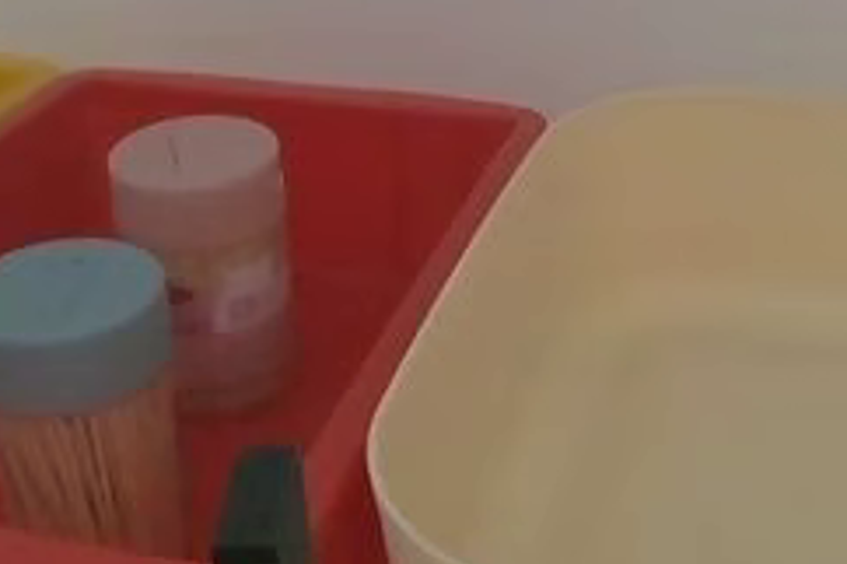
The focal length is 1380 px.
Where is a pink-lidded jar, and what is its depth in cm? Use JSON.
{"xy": [197, 190], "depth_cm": 38.4}
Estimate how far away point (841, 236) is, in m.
0.459
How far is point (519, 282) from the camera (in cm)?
40.1
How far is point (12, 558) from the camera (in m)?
0.272
